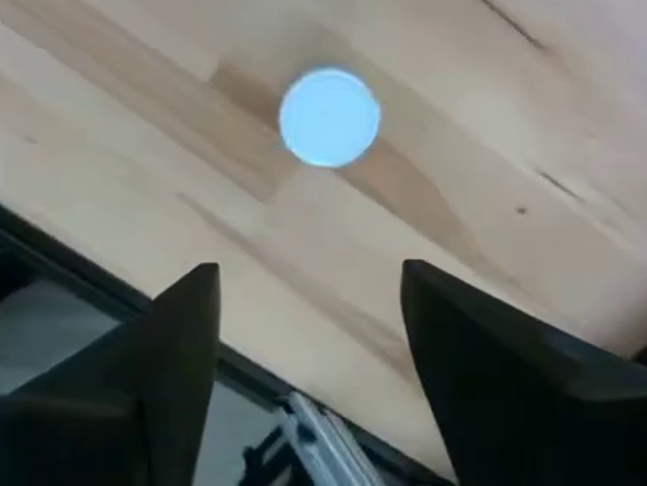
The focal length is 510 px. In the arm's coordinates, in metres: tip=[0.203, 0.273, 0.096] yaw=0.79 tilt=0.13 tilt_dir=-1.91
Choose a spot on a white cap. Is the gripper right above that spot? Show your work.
White cap: pixel (330, 108)
Spot straight below the gripper: (330, 143)
Error right in the image ≈ -0.001 m
Error up in the image ≈ 0.028 m
Image right, in the arm's axes = (cos(yaw), sin(yaw)) = (cos(0.79), sin(0.79)) = (0.704, 0.710)
Image up, in the arm's axes = (-sin(yaw), cos(yaw)) = (-0.710, 0.704)
Move = error right · image right + error up · image up = -0.001 · (0.704, 0.710) + 0.028 · (-0.710, 0.704) = (-0.021, 0.019) m
Goal = tip + move = (0.203, 0.273) + (-0.021, 0.019) = (0.182, 0.292) m
Length of the move = √((-0.021)² + 0.019²) = 0.028 m
Lined up (within 0.02 m)? 0.028 ≥ 0.02, so no
